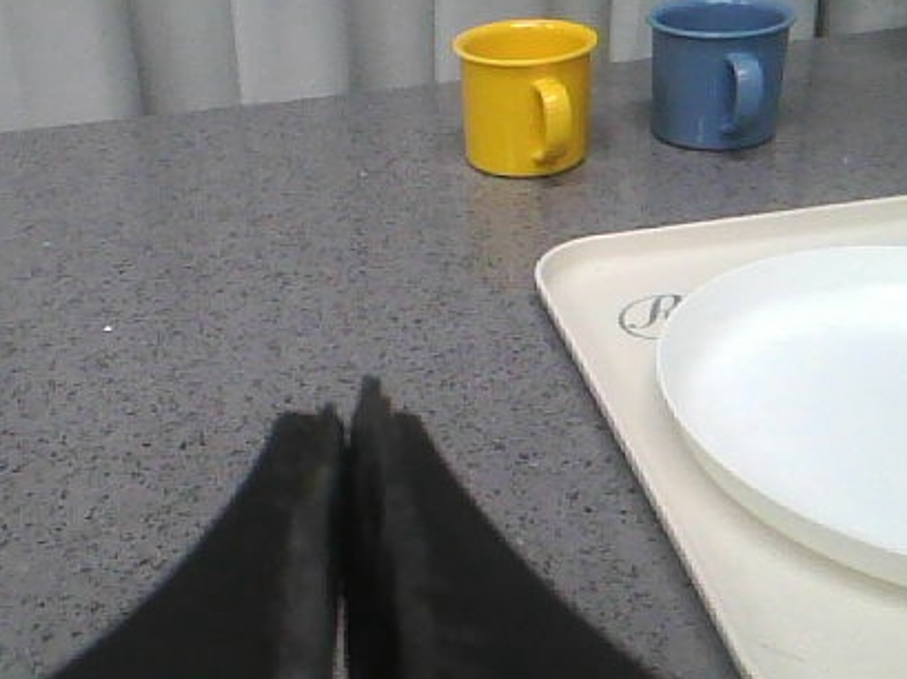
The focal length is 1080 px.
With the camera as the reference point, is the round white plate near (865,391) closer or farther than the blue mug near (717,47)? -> Closer
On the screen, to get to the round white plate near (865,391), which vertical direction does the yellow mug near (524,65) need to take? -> Down
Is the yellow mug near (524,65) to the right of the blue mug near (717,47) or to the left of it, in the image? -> Left
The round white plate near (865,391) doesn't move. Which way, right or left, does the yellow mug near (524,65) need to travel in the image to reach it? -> Right
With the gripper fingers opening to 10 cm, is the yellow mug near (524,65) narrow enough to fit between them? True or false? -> True
